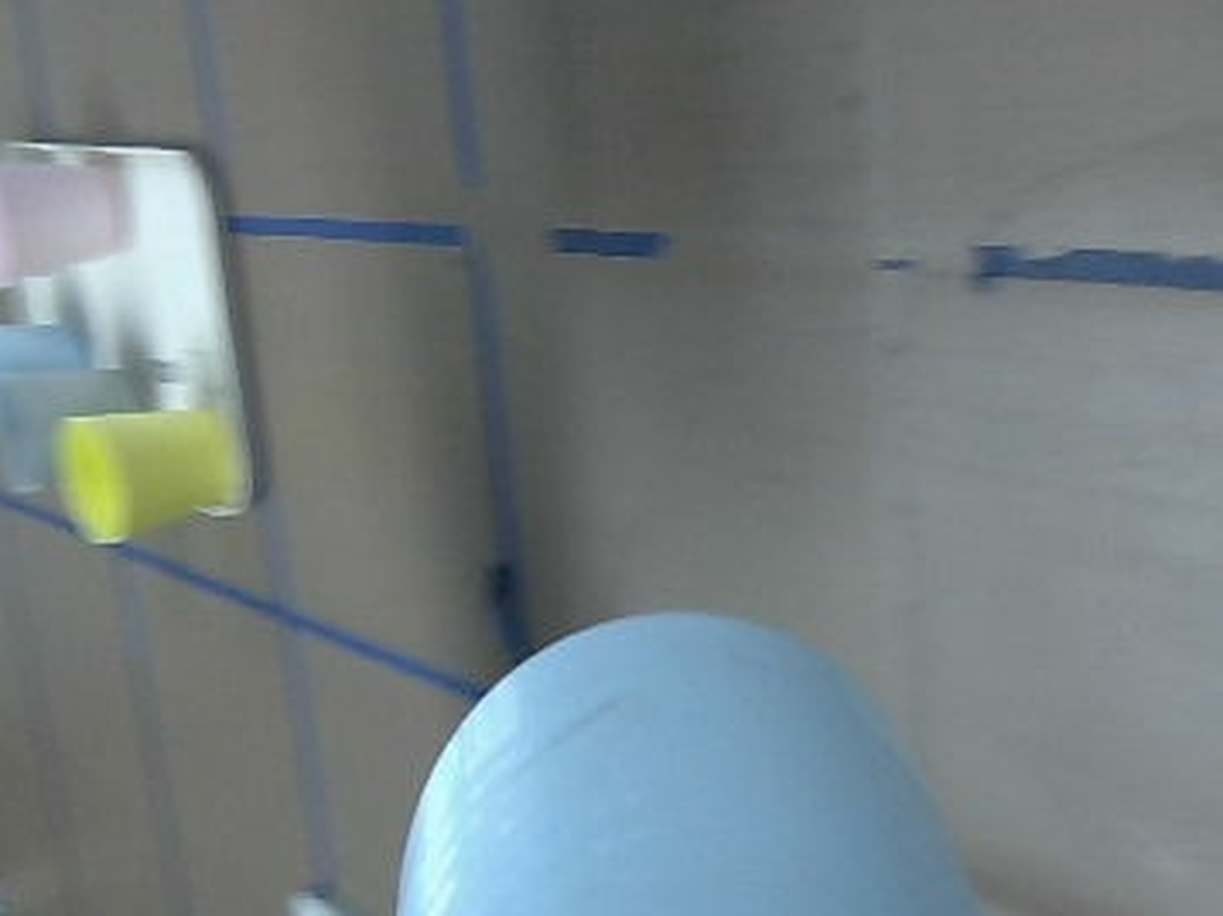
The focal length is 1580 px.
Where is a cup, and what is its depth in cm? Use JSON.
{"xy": [155, 469], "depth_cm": 91.8}
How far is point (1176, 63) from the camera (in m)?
0.455
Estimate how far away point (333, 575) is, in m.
0.920
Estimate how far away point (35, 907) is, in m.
1.571
